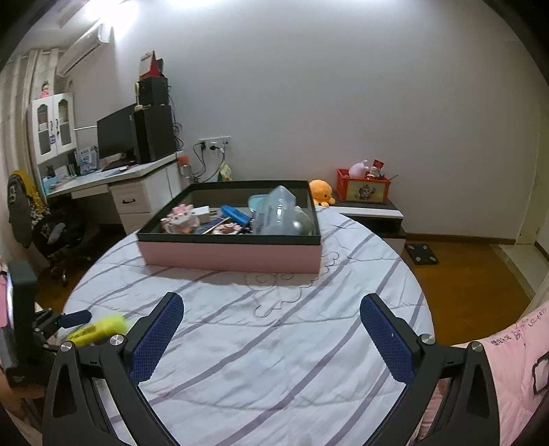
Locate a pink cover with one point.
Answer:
(515, 360)

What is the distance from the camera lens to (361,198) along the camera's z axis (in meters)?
1.215

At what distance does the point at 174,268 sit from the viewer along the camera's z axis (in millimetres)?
297

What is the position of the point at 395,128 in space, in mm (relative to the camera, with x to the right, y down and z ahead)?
(858, -731, 1133)

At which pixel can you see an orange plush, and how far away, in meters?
(321, 194), 1.154 meters

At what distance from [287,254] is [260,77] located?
1320 mm

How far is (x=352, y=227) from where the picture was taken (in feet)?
1.225

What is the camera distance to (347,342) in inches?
7.19

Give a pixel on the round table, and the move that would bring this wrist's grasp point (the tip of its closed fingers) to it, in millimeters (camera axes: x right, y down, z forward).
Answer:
[275,326], offset (4, 60, 81)

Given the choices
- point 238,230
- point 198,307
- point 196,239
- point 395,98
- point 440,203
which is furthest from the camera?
point 440,203

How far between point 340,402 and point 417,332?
0.118m

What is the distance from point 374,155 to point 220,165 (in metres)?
1.064

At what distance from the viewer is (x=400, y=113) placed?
1065 millimetres

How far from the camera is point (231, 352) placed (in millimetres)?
183

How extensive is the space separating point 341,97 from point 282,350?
1420 mm

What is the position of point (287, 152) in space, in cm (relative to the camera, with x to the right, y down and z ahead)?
(11.4, -55.5, 133.5)

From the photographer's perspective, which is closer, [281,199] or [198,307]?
[198,307]

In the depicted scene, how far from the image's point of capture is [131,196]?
1.022 metres

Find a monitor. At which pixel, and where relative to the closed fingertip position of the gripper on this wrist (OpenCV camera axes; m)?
[117, 137], offset (-1.183, -0.790, 1.058)

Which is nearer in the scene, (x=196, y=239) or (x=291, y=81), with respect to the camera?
(x=196, y=239)

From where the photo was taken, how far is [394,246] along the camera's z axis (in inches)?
45.13
